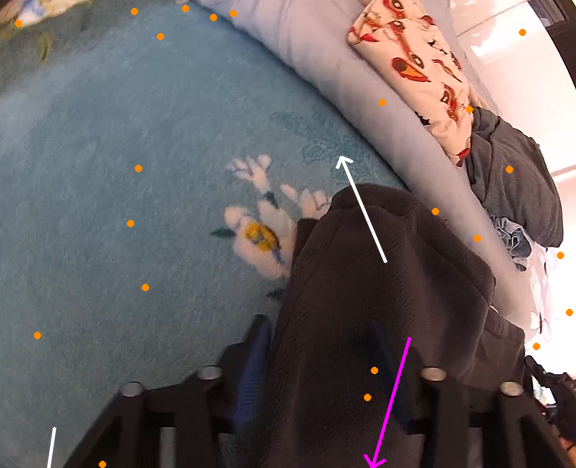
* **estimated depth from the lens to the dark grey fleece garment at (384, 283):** 0.123 m
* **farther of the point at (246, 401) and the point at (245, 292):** The point at (245, 292)
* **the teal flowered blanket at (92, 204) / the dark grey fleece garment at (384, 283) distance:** 0.166 m
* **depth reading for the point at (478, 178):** 0.303 m
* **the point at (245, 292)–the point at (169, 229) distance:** 0.060 m
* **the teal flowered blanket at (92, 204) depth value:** 0.127 m
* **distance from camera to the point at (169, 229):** 0.149 m
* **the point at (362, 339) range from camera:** 0.114 m
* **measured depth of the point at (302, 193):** 0.207 m
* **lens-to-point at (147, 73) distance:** 0.161 m
